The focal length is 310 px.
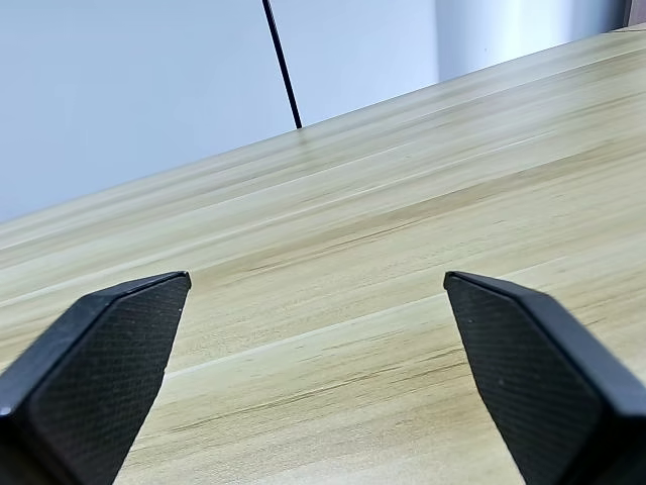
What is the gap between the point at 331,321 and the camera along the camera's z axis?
0.712 ft

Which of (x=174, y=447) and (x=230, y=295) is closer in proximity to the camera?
(x=174, y=447)

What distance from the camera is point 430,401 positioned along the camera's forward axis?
0.15 meters

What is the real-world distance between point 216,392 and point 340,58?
963mm

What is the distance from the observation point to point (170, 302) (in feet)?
0.29

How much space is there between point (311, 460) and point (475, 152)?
1.241ft

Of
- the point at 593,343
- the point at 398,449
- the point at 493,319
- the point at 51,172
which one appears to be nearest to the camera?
the point at 593,343

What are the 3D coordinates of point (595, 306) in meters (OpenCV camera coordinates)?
(0.153, 0.026, 0.171)

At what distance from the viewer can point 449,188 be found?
32.2cm

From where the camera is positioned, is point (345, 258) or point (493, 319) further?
point (345, 258)

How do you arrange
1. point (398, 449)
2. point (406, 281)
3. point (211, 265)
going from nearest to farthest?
point (398, 449)
point (406, 281)
point (211, 265)

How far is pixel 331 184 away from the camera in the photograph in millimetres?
429

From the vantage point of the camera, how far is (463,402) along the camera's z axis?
150 millimetres

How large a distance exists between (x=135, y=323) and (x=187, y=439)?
5.33 inches

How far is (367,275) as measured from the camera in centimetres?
24.9

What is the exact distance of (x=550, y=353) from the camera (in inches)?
2.21

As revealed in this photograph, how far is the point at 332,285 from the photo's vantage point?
25.2 cm

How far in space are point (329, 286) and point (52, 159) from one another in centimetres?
105.5

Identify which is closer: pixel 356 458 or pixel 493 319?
pixel 493 319

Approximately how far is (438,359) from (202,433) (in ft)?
0.46

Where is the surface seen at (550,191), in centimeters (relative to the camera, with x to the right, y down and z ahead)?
(20.3, -6.0, 27.0)

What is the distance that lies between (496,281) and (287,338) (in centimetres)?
16.0

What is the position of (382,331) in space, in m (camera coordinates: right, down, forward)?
(0.040, 0.047, 0.198)
